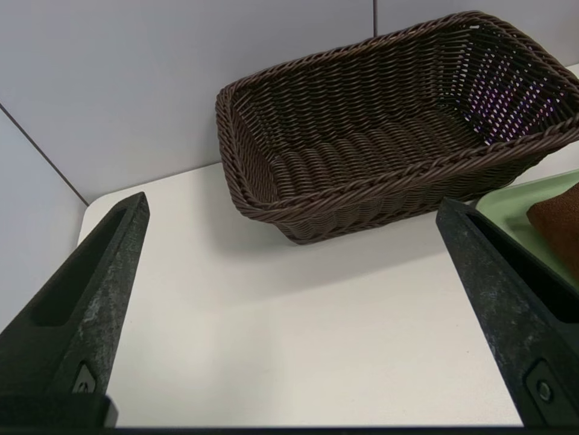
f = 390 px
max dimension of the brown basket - 0.30 m
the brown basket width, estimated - 0.19 m
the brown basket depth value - 0.46 m
